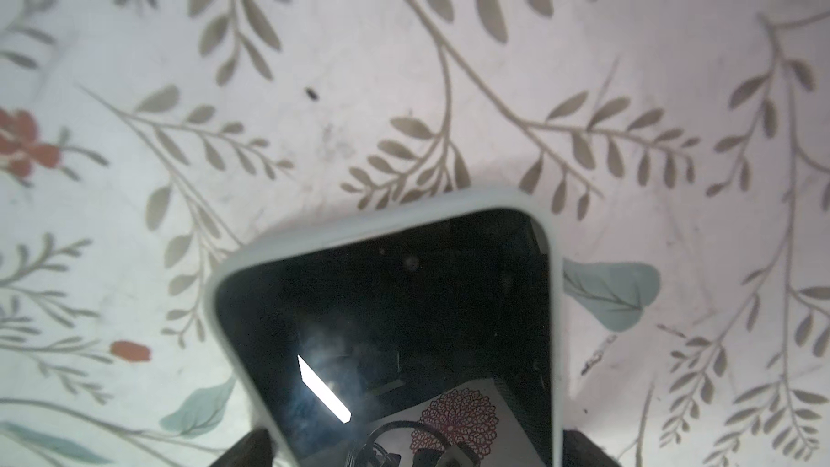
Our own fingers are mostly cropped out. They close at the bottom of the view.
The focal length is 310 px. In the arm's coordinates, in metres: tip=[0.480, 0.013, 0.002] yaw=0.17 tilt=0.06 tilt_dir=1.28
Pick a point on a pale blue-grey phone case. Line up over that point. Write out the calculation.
Pale blue-grey phone case: pixel (382, 218)
Spot straight below the gripper: (410, 449)
Offset right in the image ≈ -0.007 m
Offset up in the image ≈ 0.067 m
Image right, in the arm's axes = (cos(yaw), sin(yaw)) = (cos(0.17), sin(0.17)) = (0.986, 0.169)
Image up, in the arm's axes = (-sin(yaw), cos(yaw)) = (-0.169, 0.986)
Move = offset right × image right + offset up × image up = -0.007 × (0.986, 0.169) + 0.067 × (-0.169, 0.986) = (-0.018, 0.065) m
Goal = tip + move = (0.480, 0.013) + (-0.018, 0.065) = (0.462, 0.078) m
Distance to move = √((-0.018)² + 0.065²) = 0.067 m
Lined up before the move (within 0.02 m)? 0.067 ≥ 0.02, so no
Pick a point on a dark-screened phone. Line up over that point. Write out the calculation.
Dark-screened phone: pixel (404, 323)
Spot straight below the gripper: (410, 449)
Offset right in the image ≈ -0.002 m
Offset up in the image ≈ 0.042 m
Image right, in the arm's axes = (cos(yaw), sin(yaw)) = (cos(0.17), sin(0.17)) = (0.986, 0.169)
Image up, in the arm's axes = (-sin(yaw), cos(yaw)) = (-0.169, 0.986)
Move = offset right × image right + offset up × image up = -0.002 × (0.986, 0.169) + 0.042 × (-0.169, 0.986) = (-0.009, 0.041) m
Goal = tip + move = (0.480, 0.013) + (-0.009, 0.041) = (0.471, 0.054) m
Distance to move = √((-0.009)² + 0.041²) = 0.042 m
Lined up before the move (within 0.02 m)? 0.042 ≥ 0.02, so no
